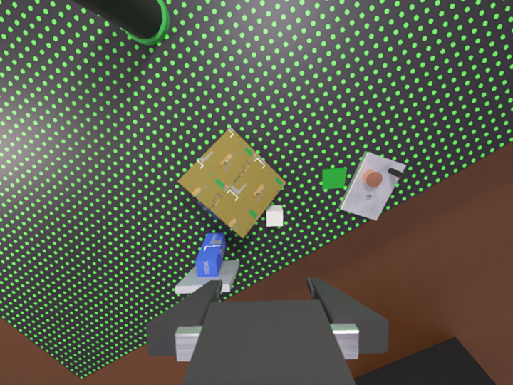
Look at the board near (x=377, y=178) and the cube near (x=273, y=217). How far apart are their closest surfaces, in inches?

5in

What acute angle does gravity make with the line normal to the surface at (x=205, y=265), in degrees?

0 degrees

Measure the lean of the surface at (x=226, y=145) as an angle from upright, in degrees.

57 degrees

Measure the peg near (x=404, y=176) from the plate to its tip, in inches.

2in

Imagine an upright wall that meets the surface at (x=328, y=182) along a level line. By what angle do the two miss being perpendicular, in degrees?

17 degrees

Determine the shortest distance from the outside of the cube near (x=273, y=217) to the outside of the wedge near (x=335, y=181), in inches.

4in

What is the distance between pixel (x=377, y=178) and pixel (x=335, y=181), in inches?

3in

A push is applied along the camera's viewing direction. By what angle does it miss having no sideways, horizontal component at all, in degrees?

19 degrees

